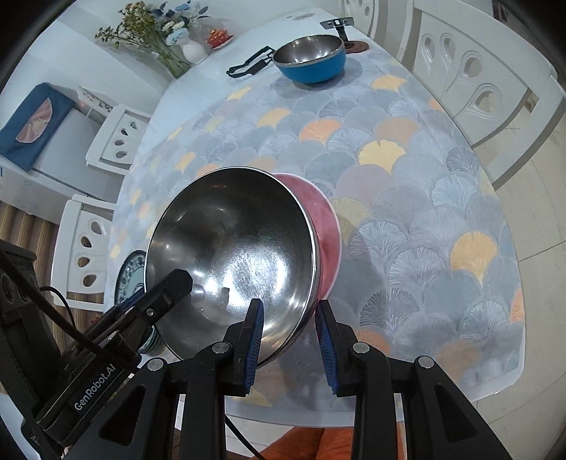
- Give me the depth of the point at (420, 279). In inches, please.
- It's roughly 6.6 inches from the lens.
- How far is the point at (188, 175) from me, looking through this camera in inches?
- The camera is 13.7 inches from the point at (188, 175).
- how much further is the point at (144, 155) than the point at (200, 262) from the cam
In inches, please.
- It's 13.0 inches deeper.
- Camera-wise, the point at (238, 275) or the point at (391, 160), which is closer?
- Pretty sure it's the point at (238, 275).
